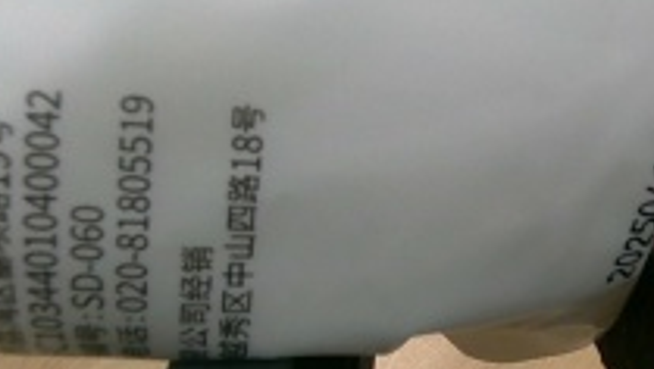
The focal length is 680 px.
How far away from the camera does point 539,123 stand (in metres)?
0.060

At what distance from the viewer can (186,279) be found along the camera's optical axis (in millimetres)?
63

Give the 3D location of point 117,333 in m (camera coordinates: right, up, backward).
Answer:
(-0.019, -0.014, -0.066)

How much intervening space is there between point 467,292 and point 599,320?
0.80 inches

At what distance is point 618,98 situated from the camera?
6.0 centimetres

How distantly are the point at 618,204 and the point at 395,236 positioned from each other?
0.023m

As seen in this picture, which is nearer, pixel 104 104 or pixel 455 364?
pixel 104 104

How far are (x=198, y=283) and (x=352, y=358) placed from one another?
18 millimetres

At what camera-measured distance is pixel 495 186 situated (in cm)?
6.2

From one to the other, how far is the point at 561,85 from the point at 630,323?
0.036 metres

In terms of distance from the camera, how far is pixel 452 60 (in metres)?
0.059

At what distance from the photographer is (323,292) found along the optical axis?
0.213 ft

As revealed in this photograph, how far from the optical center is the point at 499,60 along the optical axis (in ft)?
0.193

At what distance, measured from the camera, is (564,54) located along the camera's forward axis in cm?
5.9

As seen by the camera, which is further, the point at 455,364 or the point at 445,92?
the point at 455,364

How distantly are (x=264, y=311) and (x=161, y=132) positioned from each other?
1.9 cm

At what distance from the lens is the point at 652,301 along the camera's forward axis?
73 mm

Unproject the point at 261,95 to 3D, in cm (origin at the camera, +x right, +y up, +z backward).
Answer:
(-0.5, 0.8, -5.9)

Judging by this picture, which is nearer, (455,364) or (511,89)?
(511,89)

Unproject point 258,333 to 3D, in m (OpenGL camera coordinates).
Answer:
(-0.006, -0.014, -0.066)
